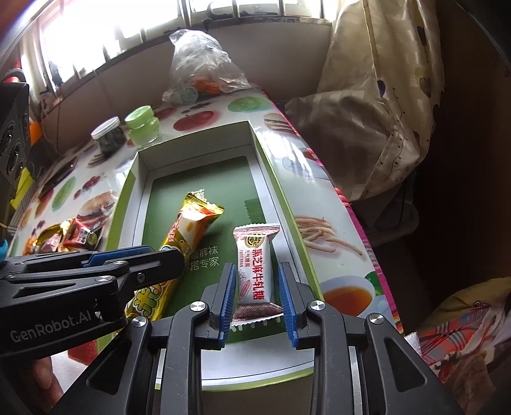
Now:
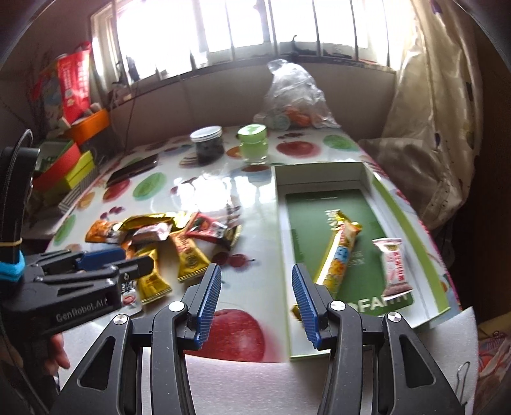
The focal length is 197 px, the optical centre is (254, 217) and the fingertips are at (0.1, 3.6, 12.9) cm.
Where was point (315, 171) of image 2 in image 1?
[186, 146]
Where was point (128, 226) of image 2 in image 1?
[40, 241]
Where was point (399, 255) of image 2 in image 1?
[261, 256]
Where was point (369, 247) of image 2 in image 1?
[232, 239]
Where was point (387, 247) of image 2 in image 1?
[246, 242]
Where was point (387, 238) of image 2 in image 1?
[255, 225]
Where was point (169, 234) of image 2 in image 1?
[58, 245]
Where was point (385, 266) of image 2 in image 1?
[239, 273]
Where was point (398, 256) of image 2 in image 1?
[260, 257]
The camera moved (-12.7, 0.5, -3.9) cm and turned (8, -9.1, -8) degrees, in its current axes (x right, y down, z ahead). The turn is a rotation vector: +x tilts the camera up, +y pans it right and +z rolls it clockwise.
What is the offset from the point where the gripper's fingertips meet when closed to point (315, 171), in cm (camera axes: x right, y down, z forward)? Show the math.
Match in image 1: (186, 146)
Lens distortion: too large to triangulate
Depth by eye ≈ 28.0 cm
Right of the camera ≈ 9.1 cm
Down from the camera ≈ -6.8 cm
From the fingertips = (right, down, depth) - fingertips = (9.1, -6.8, 28.0) - (0.1, 3.6, 12.9) = (9.0, -10.4, 15.1) cm
If I closed now, would that point be between the fingertips? no
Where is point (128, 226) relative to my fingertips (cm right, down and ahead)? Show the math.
Match in image 1: (40, 241)
Lens distortion: too large to triangulate
Depth by eye ≈ 25.8 cm
Right of the camera ≈ -19.5 cm
Down from the camera ≈ 1.5 cm
From the fingertips = (right, down, depth) - fingertips = (-19.5, 1.5, 25.8) - (0.1, 3.6, 12.9) = (-19.6, -2.1, 12.9) cm
If I closed now, would that point be between the fingertips? no
